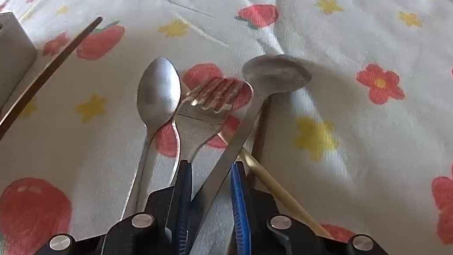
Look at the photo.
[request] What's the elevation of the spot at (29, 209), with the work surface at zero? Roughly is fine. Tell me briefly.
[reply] Its height is 0 mm.
